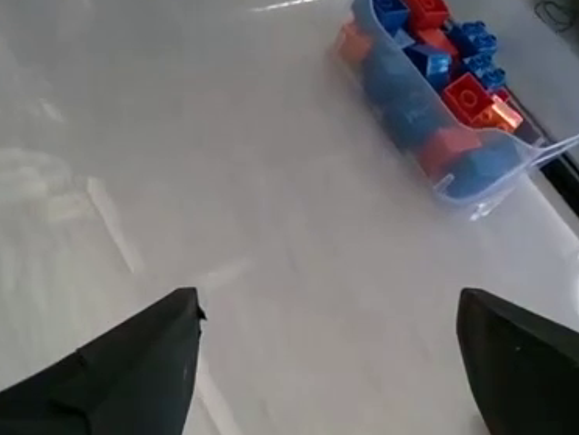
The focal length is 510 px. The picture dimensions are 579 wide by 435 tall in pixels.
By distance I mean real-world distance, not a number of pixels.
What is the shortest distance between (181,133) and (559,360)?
287 millimetres

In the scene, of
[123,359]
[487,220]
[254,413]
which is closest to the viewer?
[123,359]

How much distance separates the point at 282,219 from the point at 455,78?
0.640 feet

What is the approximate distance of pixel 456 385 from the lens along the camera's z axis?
30.6cm

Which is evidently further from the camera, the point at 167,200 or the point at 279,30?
the point at 279,30

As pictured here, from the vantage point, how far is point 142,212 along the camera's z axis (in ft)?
0.949

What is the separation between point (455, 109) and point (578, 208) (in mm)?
155

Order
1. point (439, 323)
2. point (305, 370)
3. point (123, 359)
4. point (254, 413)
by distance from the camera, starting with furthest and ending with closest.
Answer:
point (439, 323), point (305, 370), point (254, 413), point (123, 359)

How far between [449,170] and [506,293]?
0.317ft

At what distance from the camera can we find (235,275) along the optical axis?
291 millimetres

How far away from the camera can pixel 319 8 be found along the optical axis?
46.1 cm

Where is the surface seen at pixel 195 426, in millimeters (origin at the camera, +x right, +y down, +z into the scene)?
(-45, 100, 241)

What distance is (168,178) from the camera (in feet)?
1.010

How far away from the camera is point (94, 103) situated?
31.7 centimetres

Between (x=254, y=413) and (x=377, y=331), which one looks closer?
(x=254, y=413)

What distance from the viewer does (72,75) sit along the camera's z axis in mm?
322

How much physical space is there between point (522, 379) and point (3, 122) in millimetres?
299

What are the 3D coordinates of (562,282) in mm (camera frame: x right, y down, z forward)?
(208, 50, 388)

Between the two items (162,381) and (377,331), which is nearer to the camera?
(162,381)

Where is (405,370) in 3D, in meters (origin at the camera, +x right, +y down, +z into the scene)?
(0.068, 0.090, 0.299)

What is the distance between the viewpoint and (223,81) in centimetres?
36.8

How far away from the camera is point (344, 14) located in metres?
0.469

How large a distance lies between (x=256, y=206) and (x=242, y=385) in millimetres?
112
